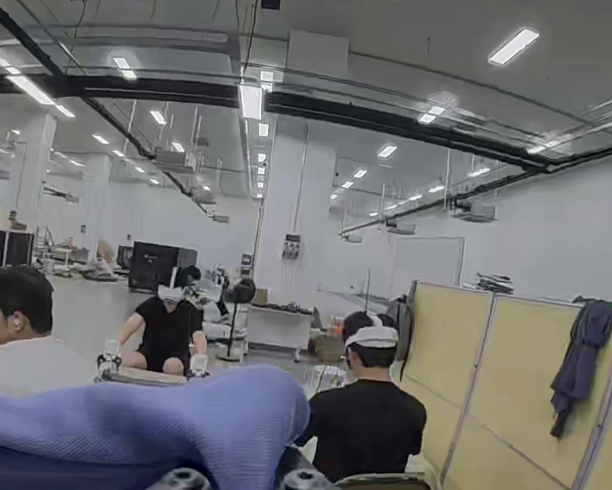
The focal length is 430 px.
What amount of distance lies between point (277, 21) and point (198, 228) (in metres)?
3.852

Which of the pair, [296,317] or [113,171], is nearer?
[296,317]

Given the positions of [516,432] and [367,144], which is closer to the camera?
[516,432]

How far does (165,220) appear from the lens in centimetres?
751.3

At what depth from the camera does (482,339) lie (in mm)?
2182

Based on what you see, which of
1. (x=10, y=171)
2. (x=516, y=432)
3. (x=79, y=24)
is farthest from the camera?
(x=10, y=171)

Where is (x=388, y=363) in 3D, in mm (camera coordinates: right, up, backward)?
(309, -431, -1511)

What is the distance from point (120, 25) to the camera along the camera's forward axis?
632.6 centimetres

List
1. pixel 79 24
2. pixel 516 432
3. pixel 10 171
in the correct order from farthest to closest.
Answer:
pixel 10 171
pixel 79 24
pixel 516 432

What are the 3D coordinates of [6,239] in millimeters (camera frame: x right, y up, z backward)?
(-4462, 133, -5338)

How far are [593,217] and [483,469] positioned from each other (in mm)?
6214

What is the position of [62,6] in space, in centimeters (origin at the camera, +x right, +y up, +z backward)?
(-400.4, 416.8, -575.0)

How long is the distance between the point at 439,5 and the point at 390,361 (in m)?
5.595

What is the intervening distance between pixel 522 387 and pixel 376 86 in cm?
625.6

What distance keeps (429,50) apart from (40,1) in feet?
21.576

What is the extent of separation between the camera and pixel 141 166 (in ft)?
25.016

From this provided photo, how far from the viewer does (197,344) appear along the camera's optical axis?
2.900m

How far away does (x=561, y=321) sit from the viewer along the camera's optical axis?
5.217ft

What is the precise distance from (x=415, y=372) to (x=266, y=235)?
3.943 m

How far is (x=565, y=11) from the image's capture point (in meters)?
4.605

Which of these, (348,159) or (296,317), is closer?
(296,317)

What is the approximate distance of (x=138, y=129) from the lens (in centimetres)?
766.3

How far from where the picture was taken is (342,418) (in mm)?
1323
